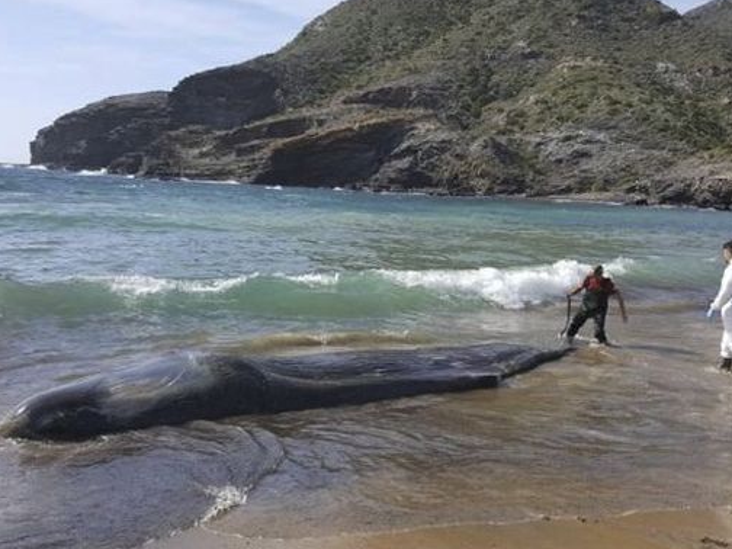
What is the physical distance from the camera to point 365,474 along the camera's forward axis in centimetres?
711

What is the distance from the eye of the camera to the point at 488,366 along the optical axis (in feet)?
36.0

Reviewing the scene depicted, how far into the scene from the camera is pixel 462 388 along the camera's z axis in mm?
10179

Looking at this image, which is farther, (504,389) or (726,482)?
(504,389)

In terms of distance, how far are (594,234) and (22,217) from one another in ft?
71.4

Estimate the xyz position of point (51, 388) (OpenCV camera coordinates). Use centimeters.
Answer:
(-301, 109, 890)

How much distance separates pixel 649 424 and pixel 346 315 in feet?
24.4

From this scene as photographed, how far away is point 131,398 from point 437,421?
2.80 meters

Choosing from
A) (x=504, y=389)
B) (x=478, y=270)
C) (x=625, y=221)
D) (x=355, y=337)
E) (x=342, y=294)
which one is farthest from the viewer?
(x=625, y=221)

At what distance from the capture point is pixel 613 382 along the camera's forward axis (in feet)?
35.6

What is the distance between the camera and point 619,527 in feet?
20.0

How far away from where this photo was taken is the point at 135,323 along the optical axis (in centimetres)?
1387

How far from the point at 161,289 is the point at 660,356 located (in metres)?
8.32

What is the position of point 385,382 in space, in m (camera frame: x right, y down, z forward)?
(0.20, 1.13, 9.81)

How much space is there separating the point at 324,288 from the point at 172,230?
13980 millimetres

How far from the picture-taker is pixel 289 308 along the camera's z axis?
15.9 m

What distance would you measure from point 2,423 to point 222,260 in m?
14.2

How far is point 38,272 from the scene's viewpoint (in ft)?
59.5

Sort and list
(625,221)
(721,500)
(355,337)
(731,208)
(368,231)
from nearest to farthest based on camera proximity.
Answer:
1. (721,500)
2. (355,337)
3. (368,231)
4. (625,221)
5. (731,208)

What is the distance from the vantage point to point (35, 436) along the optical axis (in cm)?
758

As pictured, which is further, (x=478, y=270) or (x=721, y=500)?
(x=478, y=270)

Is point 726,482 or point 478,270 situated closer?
point 726,482

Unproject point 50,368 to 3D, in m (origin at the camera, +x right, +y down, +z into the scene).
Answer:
(-3.61, 1.07, 10.63)
